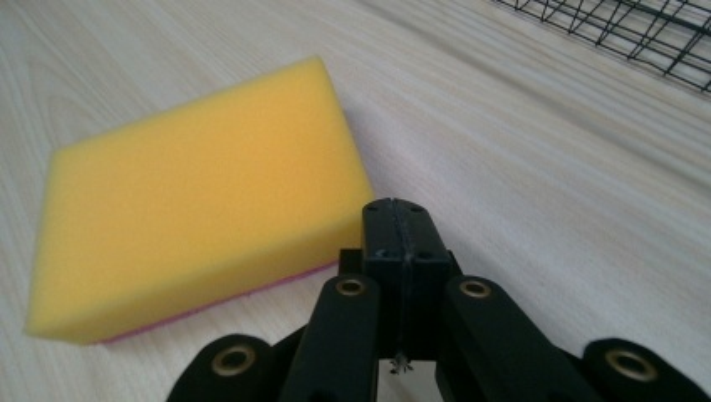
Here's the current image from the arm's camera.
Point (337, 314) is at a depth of 6.2 cm.
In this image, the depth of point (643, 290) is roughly 10.9 cm.
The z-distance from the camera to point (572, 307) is 11.1 cm.
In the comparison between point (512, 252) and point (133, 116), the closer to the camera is point (512, 252).
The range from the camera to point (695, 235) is 11.4 cm.
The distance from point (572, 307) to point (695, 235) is 4.6 cm.
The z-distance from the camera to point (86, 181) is 13.0 cm.
